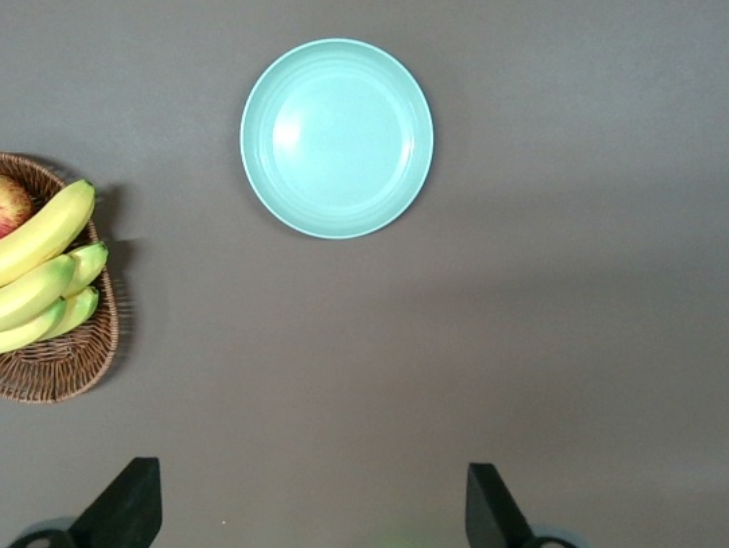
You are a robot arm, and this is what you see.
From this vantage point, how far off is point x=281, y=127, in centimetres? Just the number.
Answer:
55.4
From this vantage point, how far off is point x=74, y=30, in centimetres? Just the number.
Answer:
52.7
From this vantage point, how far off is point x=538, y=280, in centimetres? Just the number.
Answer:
61.1
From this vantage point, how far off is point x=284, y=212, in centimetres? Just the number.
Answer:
56.1
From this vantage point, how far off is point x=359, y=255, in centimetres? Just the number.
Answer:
59.2
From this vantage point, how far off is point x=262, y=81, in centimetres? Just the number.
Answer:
53.0
